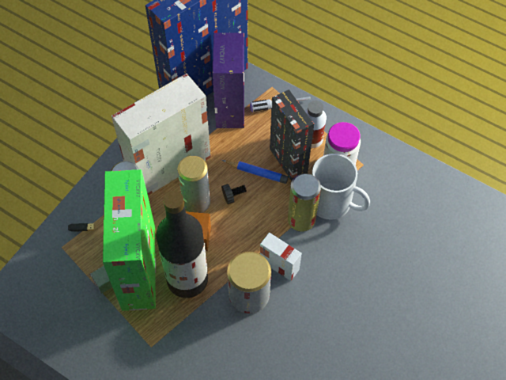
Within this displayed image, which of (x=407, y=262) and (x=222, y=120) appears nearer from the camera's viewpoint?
(x=407, y=262)

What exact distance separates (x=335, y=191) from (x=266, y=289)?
0.216 m

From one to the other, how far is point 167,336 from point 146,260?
6.53 inches

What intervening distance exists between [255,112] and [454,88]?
1037 mm

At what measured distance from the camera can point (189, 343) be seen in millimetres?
1357

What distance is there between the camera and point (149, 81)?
241.7 centimetres

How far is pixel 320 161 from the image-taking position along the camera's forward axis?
4.676 feet

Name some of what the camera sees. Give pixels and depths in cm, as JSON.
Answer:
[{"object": "cube", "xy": [101, 279], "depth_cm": 137.9}, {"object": "mug", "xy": [337, 179], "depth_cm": 149.3}]

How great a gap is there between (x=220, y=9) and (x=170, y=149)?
275mm

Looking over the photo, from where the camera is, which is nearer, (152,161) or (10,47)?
(152,161)

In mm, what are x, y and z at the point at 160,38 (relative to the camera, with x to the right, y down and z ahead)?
(-169, -275, 1406)

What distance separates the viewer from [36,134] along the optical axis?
2.318 meters

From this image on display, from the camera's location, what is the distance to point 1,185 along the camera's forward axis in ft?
7.319

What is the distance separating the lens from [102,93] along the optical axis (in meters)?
2.392

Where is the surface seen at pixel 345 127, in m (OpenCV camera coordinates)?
(0.172, -0.115, 1.433)

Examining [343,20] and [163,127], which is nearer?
[163,127]

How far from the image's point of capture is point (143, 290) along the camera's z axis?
1307 millimetres

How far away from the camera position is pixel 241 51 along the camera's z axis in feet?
4.738
